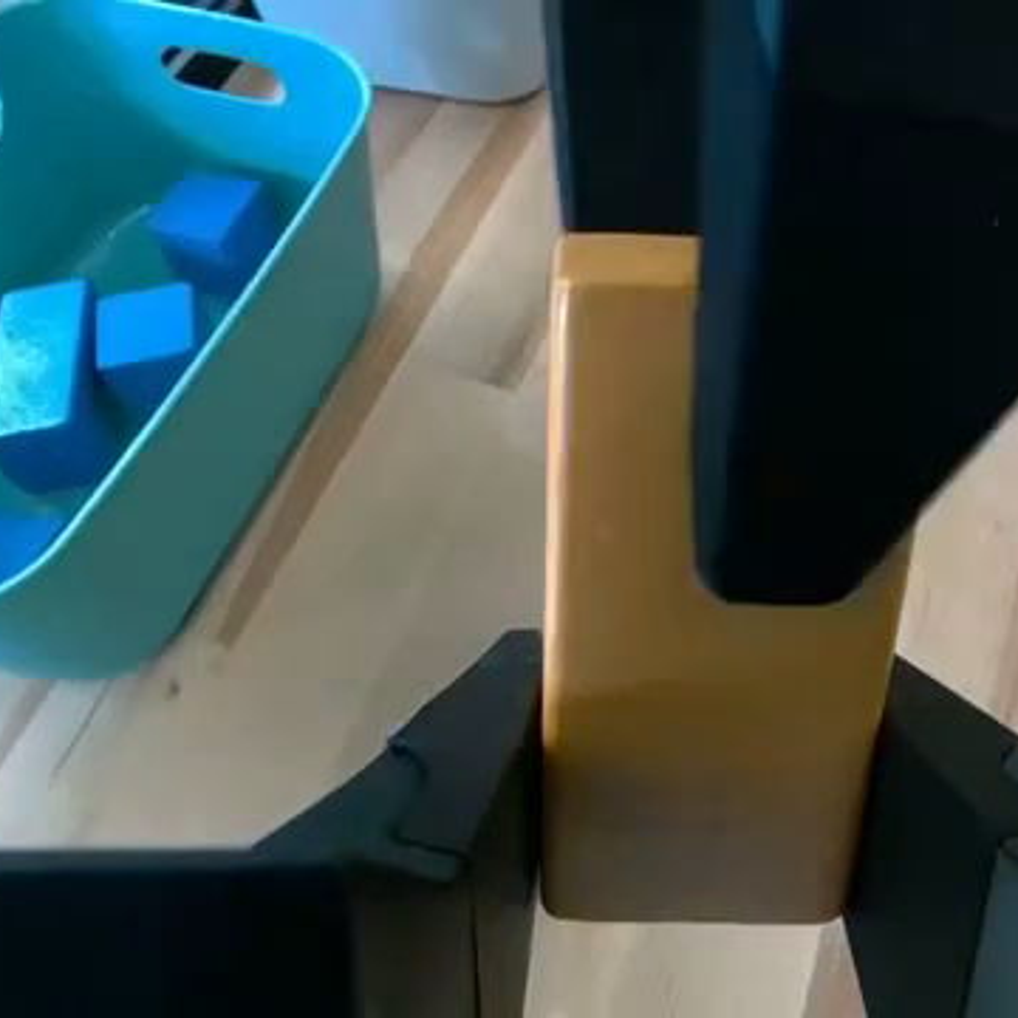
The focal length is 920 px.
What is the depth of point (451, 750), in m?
0.074
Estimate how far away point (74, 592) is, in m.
0.207
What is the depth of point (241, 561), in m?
0.278
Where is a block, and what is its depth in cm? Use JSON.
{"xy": [46, 442], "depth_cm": 26.8}
